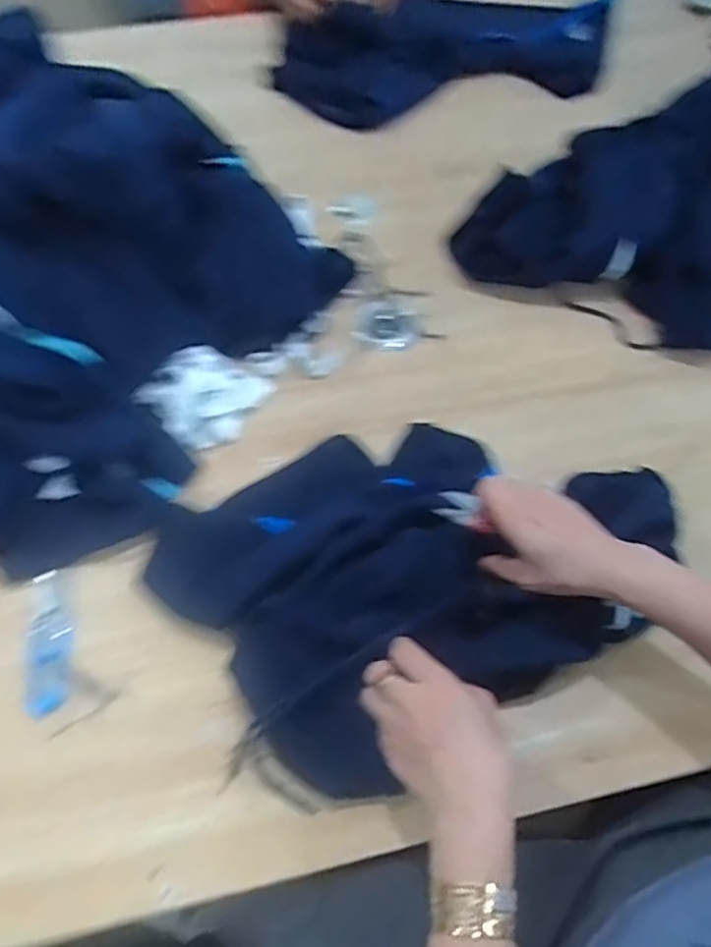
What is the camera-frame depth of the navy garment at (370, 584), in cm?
54.4
